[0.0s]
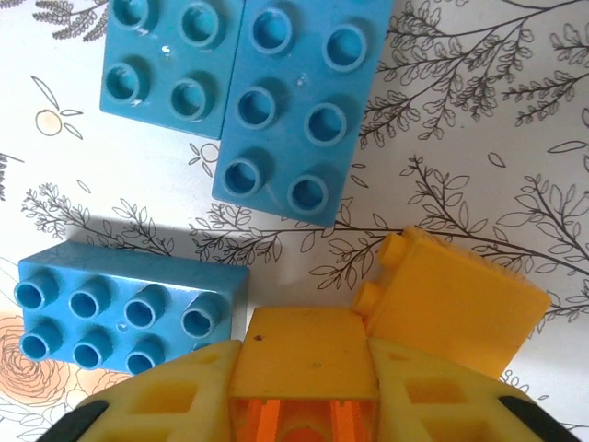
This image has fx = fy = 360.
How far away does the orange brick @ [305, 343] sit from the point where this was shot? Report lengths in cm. Around 9.0 cm.
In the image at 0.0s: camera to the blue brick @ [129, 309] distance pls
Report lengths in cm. Roughly 9.6 cm from the viewpoint.
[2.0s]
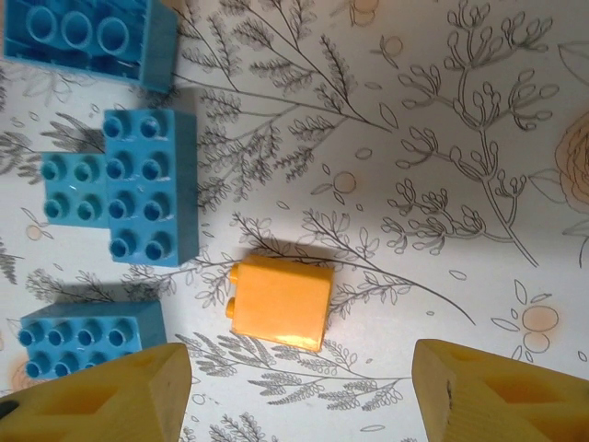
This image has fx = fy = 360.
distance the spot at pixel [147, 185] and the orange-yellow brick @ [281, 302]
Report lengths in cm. 7.1 cm or so.
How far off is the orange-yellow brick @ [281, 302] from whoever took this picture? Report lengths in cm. 14.4 cm or so.
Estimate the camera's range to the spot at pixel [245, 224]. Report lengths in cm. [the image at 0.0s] Approximately 11.1 cm.
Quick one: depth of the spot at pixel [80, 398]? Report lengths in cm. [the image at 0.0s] 13.5 cm, roughly.
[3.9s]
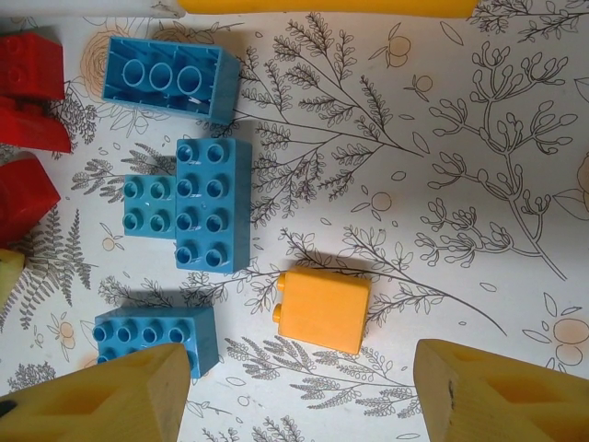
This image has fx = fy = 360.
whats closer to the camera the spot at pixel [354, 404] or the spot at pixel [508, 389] The spot at pixel [508, 389] is closer to the camera.
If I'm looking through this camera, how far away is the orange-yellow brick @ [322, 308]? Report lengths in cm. Roughly 16.1 cm from the viewpoint.
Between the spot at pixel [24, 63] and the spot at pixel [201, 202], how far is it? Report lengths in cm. roughly 13.6 cm
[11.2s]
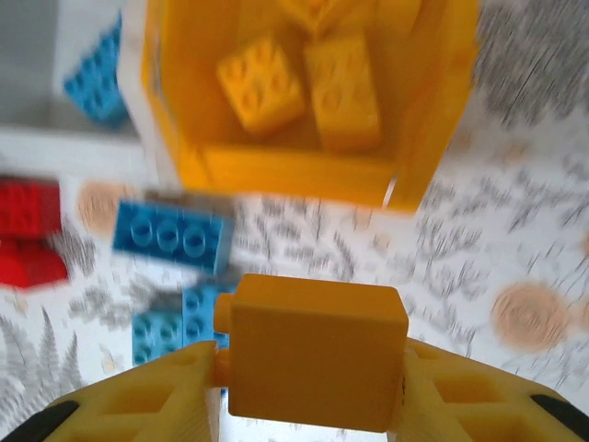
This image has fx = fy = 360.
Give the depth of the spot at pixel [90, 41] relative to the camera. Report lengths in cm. 22.4 cm from the camera.
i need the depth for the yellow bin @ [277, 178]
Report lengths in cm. 17.5 cm.
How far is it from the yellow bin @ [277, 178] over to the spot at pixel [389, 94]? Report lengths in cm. Approximately 8.3 cm.
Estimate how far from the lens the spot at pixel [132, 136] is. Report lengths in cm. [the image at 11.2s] That's 22.1 cm.
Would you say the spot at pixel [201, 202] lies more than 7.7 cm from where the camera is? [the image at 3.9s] yep
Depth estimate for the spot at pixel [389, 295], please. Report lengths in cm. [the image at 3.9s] It's roughly 16.7 cm from the lens.
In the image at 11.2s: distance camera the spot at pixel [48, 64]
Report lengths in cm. The depth is 22.4 cm.
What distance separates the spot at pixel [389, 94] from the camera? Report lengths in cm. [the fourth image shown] Roughly 20.0 cm.
